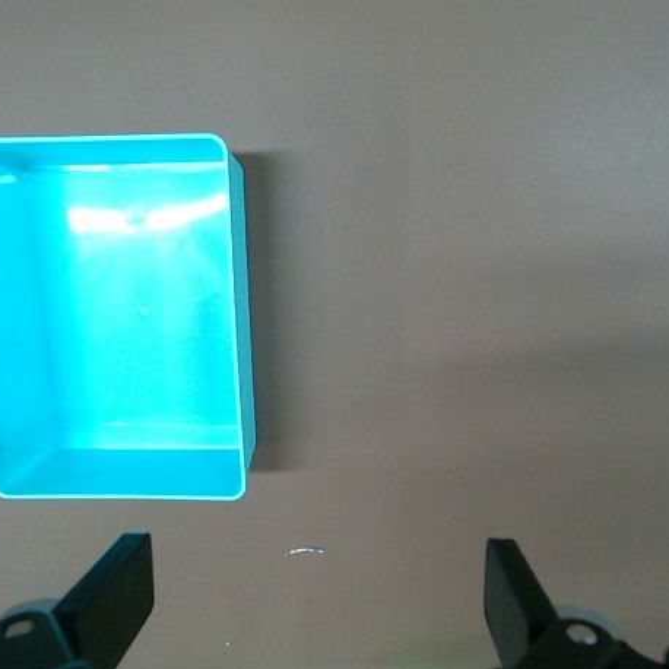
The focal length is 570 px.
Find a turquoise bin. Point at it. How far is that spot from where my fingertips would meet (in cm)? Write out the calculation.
Where the fingertips would meet: pixel (319, 570), depth ≈ 16.4 cm
Turquoise bin: pixel (98, 244), depth ≈ 57.6 cm
Ahead = object depth - fingertip depth = 57.6 - 16.4 = 41.2 cm
Right of the fingertips ≈ -25.2 cm
Down from the fingertips ≈ -17.7 cm
Straight-line distance = √(ahead² + right² + down²) = √(41.2² + (-25.2)² + (-17.7)²) = 51.4 cm
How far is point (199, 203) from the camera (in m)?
0.566
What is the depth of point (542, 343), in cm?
59.0
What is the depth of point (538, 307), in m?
0.582
